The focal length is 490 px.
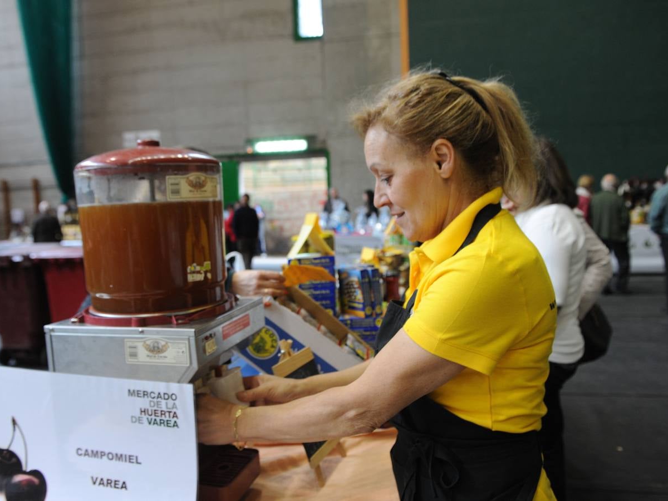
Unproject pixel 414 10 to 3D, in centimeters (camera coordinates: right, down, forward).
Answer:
(184, -549, 1122)

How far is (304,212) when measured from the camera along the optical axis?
1307cm

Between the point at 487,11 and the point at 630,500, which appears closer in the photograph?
the point at 630,500

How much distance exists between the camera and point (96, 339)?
115cm

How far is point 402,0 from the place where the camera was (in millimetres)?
10420

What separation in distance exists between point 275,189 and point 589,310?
1100cm

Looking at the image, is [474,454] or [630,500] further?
[630,500]

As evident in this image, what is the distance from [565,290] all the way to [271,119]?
11.2 meters

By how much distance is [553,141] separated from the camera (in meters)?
2.35

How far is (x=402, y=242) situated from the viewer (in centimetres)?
316

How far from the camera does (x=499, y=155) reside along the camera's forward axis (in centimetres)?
114

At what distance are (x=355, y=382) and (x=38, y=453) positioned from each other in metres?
0.83

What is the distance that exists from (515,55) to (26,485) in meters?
11.9

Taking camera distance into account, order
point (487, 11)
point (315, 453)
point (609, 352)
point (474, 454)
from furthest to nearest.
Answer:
point (487, 11) → point (609, 352) → point (315, 453) → point (474, 454)

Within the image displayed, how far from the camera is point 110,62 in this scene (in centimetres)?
1317

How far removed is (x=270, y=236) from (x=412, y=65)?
5642mm

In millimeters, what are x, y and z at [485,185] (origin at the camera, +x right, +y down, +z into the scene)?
(349, -149, 1129)

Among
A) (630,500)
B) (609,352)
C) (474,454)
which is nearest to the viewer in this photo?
(474,454)

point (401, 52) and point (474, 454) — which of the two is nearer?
point (474, 454)

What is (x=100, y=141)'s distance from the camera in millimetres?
13441

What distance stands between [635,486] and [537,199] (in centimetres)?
181

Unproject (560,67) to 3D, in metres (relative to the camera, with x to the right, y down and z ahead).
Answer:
(4.95, -4.01, 10.72)

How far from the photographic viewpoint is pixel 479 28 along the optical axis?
1095 cm
